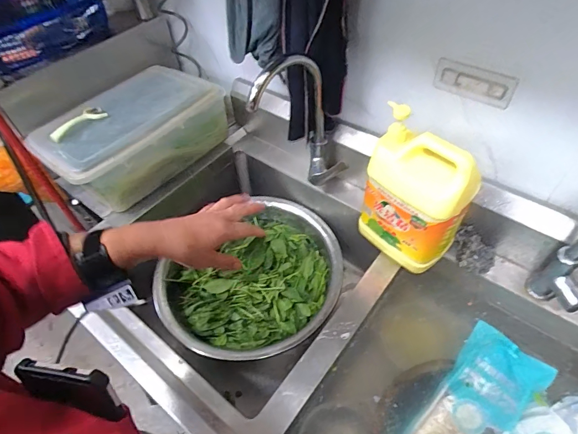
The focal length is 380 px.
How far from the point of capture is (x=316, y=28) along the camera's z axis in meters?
0.706

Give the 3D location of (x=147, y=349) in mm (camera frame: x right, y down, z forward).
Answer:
(-277, 259, 741)

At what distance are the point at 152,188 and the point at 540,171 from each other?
86.6 cm

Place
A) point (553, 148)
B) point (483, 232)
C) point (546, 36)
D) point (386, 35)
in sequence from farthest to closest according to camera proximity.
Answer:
point (483, 232) > point (386, 35) > point (553, 148) > point (546, 36)

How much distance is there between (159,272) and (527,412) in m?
0.818

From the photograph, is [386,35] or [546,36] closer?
[546,36]

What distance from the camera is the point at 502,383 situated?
0.762 meters

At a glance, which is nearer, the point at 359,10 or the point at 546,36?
the point at 546,36

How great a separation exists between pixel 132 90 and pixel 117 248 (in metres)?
0.682

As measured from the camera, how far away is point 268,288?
956 millimetres

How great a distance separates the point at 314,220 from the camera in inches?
41.36

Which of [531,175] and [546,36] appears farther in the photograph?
[531,175]

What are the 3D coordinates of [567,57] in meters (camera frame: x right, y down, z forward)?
(0.423, -0.243, 0.575)

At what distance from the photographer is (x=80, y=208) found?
988mm

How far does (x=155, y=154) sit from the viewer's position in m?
0.931

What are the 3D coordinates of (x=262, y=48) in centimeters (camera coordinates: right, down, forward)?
(-5.5, -35.1, 78.6)

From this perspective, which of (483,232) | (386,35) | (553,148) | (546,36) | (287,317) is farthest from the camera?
(287,317)

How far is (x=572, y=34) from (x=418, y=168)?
0.285 metres

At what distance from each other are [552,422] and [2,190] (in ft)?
4.595

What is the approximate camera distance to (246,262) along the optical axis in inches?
40.70

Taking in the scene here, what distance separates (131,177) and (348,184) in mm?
545

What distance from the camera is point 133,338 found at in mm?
748

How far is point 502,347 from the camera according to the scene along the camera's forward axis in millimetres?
798
